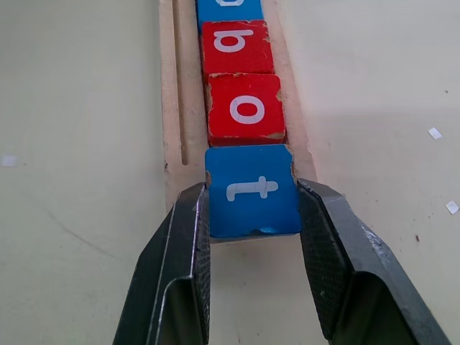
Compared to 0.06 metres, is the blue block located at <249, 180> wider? nope
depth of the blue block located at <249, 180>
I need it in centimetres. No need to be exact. Maybe 10 centimetres.
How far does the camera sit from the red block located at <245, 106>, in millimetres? It's 114 millimetres away.
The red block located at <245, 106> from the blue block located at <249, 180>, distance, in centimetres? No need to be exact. I'd say 3 centimetres.
